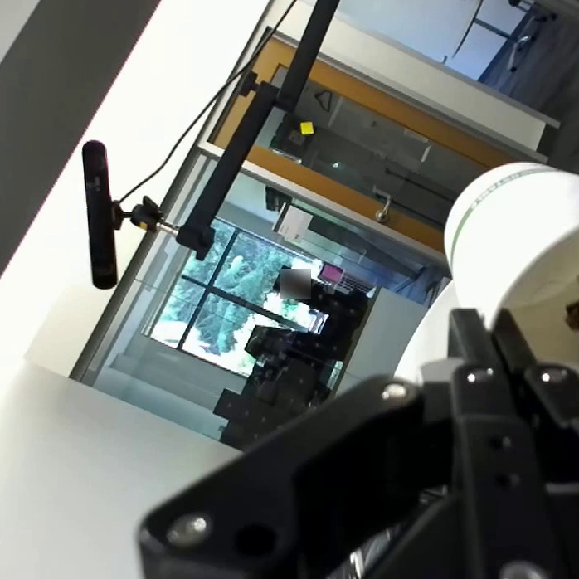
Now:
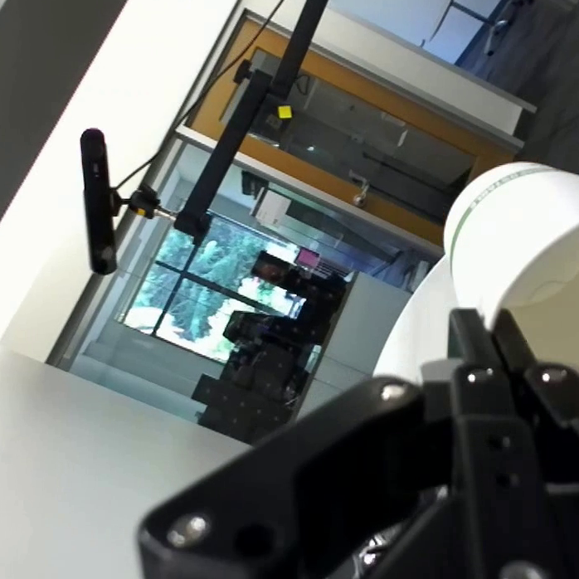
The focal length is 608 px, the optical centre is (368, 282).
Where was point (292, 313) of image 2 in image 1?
[315, 328]
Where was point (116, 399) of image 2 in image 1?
[132, 414]
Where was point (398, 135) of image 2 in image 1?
[421, 151]
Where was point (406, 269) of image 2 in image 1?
[429, 285]
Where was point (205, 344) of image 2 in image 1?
[230, 358]
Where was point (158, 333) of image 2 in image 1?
[183, 346]
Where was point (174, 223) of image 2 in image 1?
[176, 237]
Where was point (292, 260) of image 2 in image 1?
[316, 275]
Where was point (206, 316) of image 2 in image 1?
[232, 330]
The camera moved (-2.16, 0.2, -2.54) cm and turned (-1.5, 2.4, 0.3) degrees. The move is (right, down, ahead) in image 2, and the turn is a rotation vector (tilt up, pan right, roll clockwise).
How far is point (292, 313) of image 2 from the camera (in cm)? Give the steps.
Same point in image 1: (315, 328)
Lens distortion: small
Corrected for the turn = (315, 328) rotated by (1.5, -2.4, -0.3) degrees = (290, 313)
Parallax in x = 290 − 292 = -2 px, too small to triangulate
Depth ≈ 396.1 cm
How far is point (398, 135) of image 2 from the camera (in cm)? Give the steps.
Same point in image 1: (421, 151)
Lens distortion: small
Corrected for the turn = (421, 151) rotated by (1.5, -2.4, -0.3) degrees = (395, 134)
Parallax in x = 395 − 398 = -3 px, too small to triangulate
Depth ≈ 384.4 cm
